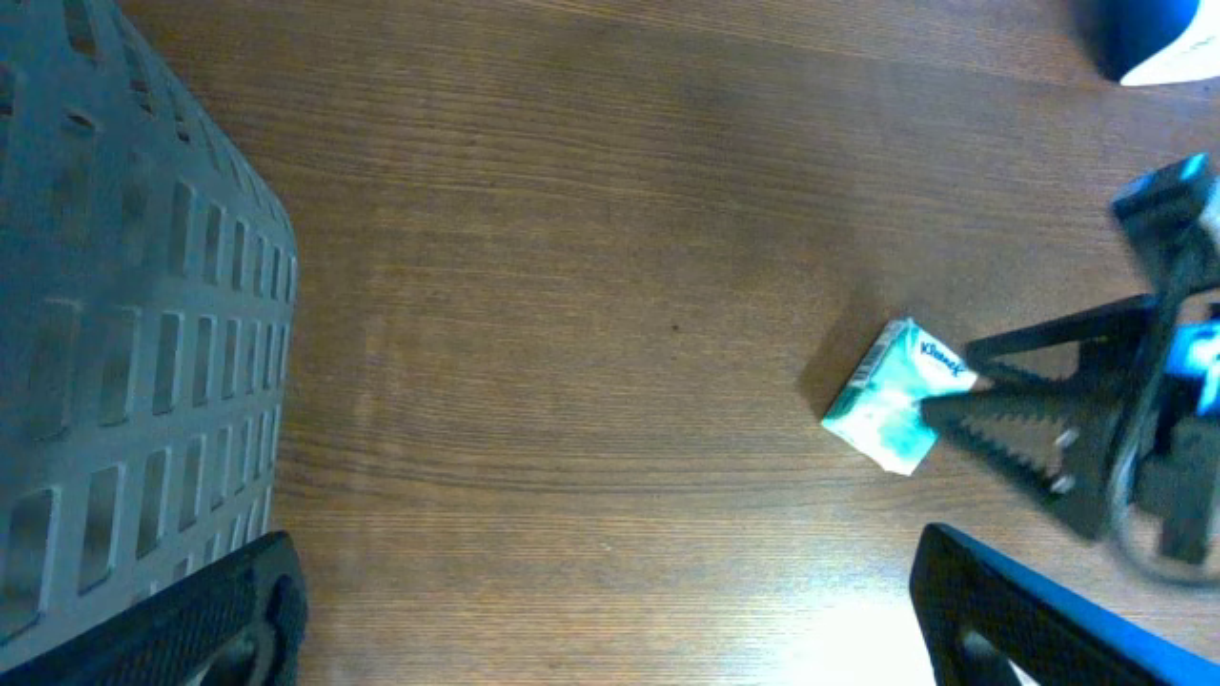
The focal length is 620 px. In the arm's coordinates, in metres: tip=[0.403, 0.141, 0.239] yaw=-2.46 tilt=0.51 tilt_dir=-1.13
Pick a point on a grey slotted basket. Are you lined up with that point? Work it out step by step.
Grey slotted basket: at (149, 246)
Going straight down, the gripper lands at: (548, 423)
Error right in the image ≈ -0.103 m
Error up in the image ≈ 0.058 m
Image right, in the arm's axes = (cos(yaw), sin(yaw)) = (cos(-2.46), sin(-2.46)) = (-0.777, -0.630)
Image up, in the arm's axes = (-sin(yaw), cos(yaw)) = (0.630, -0.777)
Move = error right × image right + error up × image up = -0.103 × (-0.777, -0.630) + 0.058 × (0.630, -0.777) = (0.117, 0.020) m
New position = tip + move = (0.403, 0.141) + (0.117, 0.020) = (0.520, 0.161) m
Length of the move = √(0.117² + 0.020²) = 0.119 m
Lined up (within 0.02 m)? 0.119 ≥ 0.02, so no
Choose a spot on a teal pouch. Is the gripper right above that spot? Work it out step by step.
Teal pouch: at (908, 370)
Going straight down, the gripper lands at: (548, 423)
Error right in the image ≈ 0.197 m
Error up in the image ≈ 0.032 m
Image right, in the arm's axes = (cos(yaw), sin(yaw)) = (cos(-2.46), sin(-2.46)) = (-0.777, -0.630)
Image up, in the arm's axes = (-sin(yaw), cos(yaw)) = (0.630, -0.777)
Move = error right × image right + error up × image up = 0.197 × (-0.777, -0.630) + 0.032 × (0.630, -0.777) = (-0.133, -0.149) m
New position = tip + move = (0.403, 0.141) + (-0.133, -0.149) = (0.270, -0.008) m
Length of the move = √((-0.133)² + (-0.149)²) = 0.200 m
Lined up (within 0.02 m)? 0.200 ≥ 0.02, so no
